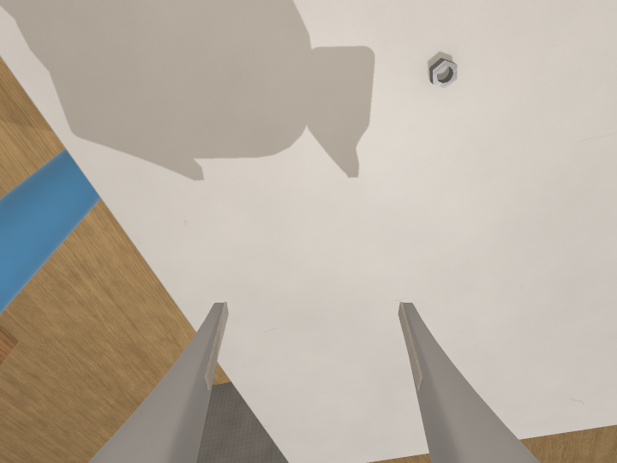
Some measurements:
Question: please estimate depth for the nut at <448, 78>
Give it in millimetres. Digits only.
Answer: 157

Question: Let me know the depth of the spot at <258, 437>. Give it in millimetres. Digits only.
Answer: 1130

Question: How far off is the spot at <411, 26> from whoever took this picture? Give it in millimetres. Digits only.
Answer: 149

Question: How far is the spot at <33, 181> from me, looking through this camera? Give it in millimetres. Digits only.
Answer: 523

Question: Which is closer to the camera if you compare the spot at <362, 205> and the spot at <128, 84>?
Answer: spot at <128, 84>

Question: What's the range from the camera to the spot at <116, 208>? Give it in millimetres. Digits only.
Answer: 195

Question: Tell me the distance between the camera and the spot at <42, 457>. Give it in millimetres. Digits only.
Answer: 1617

